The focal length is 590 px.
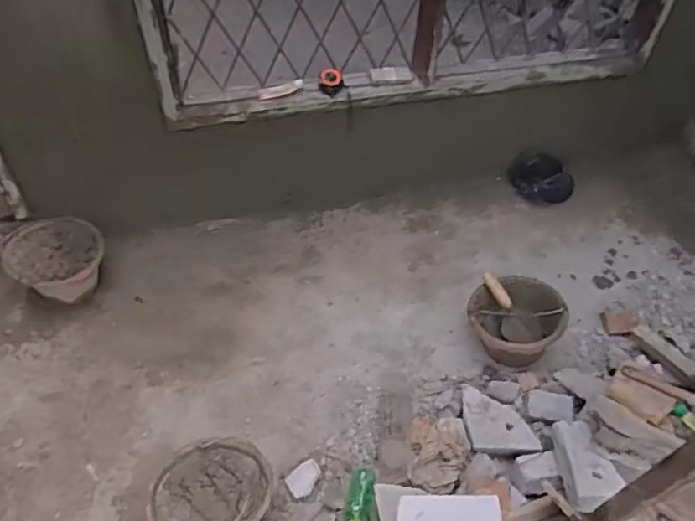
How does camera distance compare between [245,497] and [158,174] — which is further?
[158,174]

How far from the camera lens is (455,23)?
206.3 cm

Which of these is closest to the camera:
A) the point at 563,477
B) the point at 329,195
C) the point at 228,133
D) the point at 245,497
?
the point at 245,497

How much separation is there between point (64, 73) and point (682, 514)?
1.962 meters

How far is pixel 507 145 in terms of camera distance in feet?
7.359

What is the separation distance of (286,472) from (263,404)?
0.201 meters

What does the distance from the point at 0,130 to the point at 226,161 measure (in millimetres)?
648

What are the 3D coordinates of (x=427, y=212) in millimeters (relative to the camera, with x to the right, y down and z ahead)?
(304, -181, 2231)

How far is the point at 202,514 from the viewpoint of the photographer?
1.262 metres

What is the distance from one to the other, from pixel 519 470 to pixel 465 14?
146.7 centimetres

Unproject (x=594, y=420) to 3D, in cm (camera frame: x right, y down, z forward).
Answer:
(61.0, 39.6, 144.5)

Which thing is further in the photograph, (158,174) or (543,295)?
(158,174)

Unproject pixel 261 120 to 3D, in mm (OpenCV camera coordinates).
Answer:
(-276, -449, 1911)

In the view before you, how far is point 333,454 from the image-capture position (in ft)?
5.019

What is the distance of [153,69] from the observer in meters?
1.667

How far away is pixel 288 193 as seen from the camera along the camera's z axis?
2150 millimetres

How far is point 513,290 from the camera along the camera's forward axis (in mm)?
1733

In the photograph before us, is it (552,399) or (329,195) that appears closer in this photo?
(552,399)

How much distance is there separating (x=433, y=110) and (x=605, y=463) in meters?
1.277

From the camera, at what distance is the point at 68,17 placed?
1.522 meters

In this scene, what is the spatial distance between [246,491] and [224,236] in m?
1.026

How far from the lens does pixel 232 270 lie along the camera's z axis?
6.641 feet

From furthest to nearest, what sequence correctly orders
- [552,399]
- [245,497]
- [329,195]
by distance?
[329,195], [552,399], [245,497]
